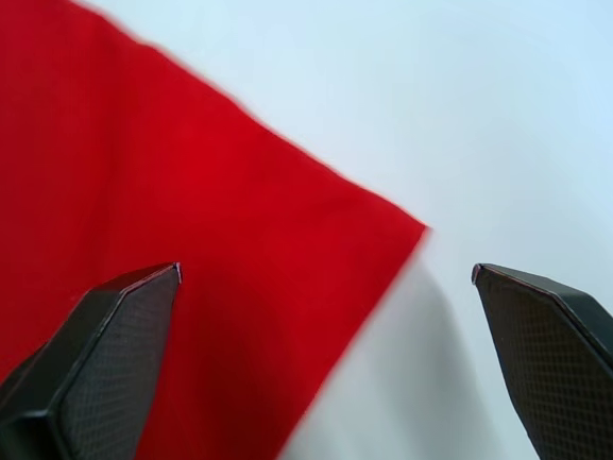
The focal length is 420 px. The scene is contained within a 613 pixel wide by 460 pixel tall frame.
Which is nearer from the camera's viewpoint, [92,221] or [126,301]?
[126,301]

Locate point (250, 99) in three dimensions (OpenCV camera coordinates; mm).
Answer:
(-17, -40, 127)

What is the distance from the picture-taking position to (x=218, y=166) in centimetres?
11.6

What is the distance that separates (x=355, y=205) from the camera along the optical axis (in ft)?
0.38

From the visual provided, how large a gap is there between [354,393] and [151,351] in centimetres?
4.9

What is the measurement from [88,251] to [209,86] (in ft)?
0.20

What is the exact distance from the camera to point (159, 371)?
0.274 ft

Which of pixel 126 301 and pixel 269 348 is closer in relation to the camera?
pixel 126 301

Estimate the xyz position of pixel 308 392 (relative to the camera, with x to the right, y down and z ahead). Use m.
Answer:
(0.001, 0.039, 0.097)

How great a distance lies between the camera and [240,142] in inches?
4.74

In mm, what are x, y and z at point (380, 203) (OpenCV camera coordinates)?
(21, -7, 118)

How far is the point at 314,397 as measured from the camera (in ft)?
0.32

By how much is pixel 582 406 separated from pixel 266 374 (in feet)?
0.20

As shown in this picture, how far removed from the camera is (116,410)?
0.07m

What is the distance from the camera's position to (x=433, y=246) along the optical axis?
0.12m

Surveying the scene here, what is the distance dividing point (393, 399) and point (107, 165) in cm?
9.4

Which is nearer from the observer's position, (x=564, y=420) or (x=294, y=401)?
(x=564, y=420)

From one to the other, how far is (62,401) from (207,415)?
0.04 meters

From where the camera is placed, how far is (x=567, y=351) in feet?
0.21

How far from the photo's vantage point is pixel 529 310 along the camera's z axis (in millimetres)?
75

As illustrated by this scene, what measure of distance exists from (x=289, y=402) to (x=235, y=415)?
0.042 ft
